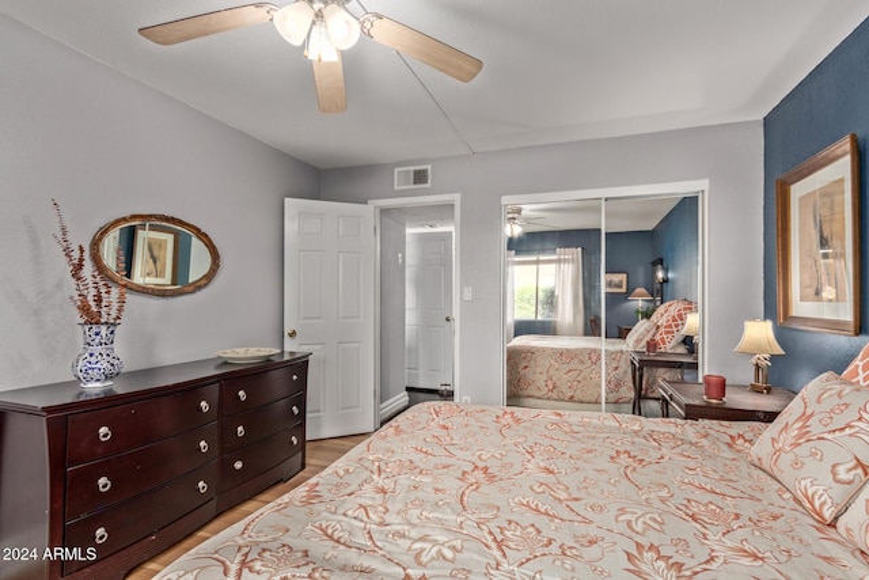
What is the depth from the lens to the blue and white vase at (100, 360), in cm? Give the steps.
Edge pixels: (97, 324), (97, 388)
Actual span parallel to the image plane ≈ 30.4 cm
Span in pixels = 388 - 324 = 64 px
Focal length ≈ 430 px
Depth = focal length × actual span / span in pixels = 430 × 30.4 / 64 = 204.2 cm
